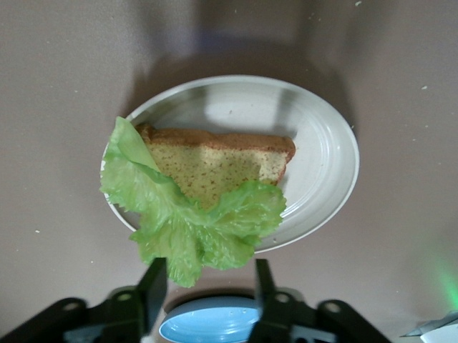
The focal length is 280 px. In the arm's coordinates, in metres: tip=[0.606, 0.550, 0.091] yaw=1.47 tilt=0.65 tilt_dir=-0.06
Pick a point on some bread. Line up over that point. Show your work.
Bread: at (215, 161)
Going straight down, the gripper lands at: (212, 191)
Offset right in the image: about 0.002 m
Offset up in the image: about 0.026 m
Image right, in the arm's axes = (cos(yaw), sin(yaw)) = (cos(1.47), sin(1.47)) = (0.101, 0.995)
Image up, in the arm's axes = (-sin(yaw), cos(yaw)) = (-0.995, 0.101)
Move = offset right * image right + offset up * image up = 0.002 * (0.101, 0.995) + 0.026 * (-0.995, 0.101) = (-0.026, 0.005) m
New position = tip + move = (0.606, 0.550) + (-0.026, 0.005) = (0.580, 0.555) m
Length of the move = sqrt((-0.026)^2 + 0.005^2) = 0.026 m
Lined up already (within 0.02 m)? 0.026 >= 0.02, so no
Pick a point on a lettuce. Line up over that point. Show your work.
Lettuce: at (194, 228)
Going straight down, the gripper lands at: (212, 191)
Offset right in the image: about -0.015 m
Offset up in the image: about -0.022 m
Image right, in the arm's axes = (cos(yaw), sin(yaw)) = (cos(1.47), sin(1.47)) = (0.101, 0.995)
Image up, in the arm's axes = (-sin(yaw), cos(yaw)) = (-0.995, 0.101)
Move = offset right * image right + offset up * image up = -0.015 * (0.101, 0.995) + (-0.022) * (-0.995, 0.101) = (0.020, -0.017) m
New position = tip + move = (0.606, 0.550) + (0.020, -0.017) = (0.626, 0.533) m
Length of the move = sqrt(0.020^2 + (-0.017)^2) = 0.026 m
Lined up already (within 0.02 m)? 0.026 >= 0.02, so no
